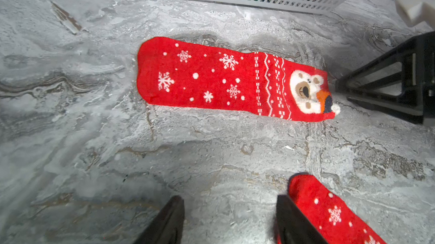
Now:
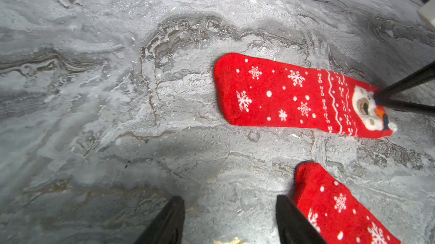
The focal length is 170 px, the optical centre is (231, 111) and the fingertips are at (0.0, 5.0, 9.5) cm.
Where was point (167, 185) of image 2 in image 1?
[162, 198]
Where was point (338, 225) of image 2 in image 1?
[333, 238]
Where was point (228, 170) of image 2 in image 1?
[221, 183]
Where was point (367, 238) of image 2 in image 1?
out of view
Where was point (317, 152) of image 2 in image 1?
[312, 164]
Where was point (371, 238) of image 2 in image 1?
out of view
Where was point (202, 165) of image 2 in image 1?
[196, 178]
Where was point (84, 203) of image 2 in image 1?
[85, 216]
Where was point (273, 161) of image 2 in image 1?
[267, 173]
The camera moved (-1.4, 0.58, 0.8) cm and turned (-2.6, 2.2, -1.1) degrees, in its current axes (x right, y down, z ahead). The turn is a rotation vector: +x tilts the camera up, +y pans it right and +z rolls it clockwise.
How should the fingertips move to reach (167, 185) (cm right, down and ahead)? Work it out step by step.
In image 1: (162, 198)
Lens distortion: small
Corrected for the turn = (162, 198) rotated by (2.6, -2.2, 1.1) degrees = (154, 188)
Shift in x = 154 − 167 = -13 px
Pixels from centre = 154 − 231 = -77 px
Depth = (focal length × move right − pixels from centre × move ahead) ÷ shift = (170 × (-1.4) − (-77) × 0.8) ÷ (-13) = (-238 − (-61.6)) ÷ (-13) = -176.4 ÷ (-13) = 13.6 cm
Right of the camera ≈ -5.0 cm
Down from the camera ≈ 5.5 cm
From the fingertips = (right, down, depth) − fingertips = (-5.0, 5.5, 13.6) − (0.0, 5.0, 9.5) = (-5.0, 0.5, 4.1) cm
Is that point where the fingertips would close? no
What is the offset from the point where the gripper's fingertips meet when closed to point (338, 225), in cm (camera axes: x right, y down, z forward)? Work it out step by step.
In image 1: (333, 238)
Lens distortion: small
Corrected for the turn = (333, 238) rotated by (2.6, -2.2, 1.1) degrees = (319, 226)
Shift in x = 319 − 338 = -19 px
Pixels from centre = 319 − 231 = 88 px
Depth = (focal length × move right − pixels from centre × move ahead) ÷ shift = (170 × (-1.4) − 88 × 0.8) ÷ (-19) = (-238 − 70.4) ÷ (-19) = -308.4 ÷ (-19) = 16.2 cm
Right of the camera ≈ 10.2 cm
Down from the camera ≈ 10.2 cm
From the fingertips = (right, down, depth) − fingertips = (10.2, 10.2, 16.2) − (0.0, 5.0, 9.5) = (10.2, 5.2, 6.7) cm
Is that point where the fingertips would close? no
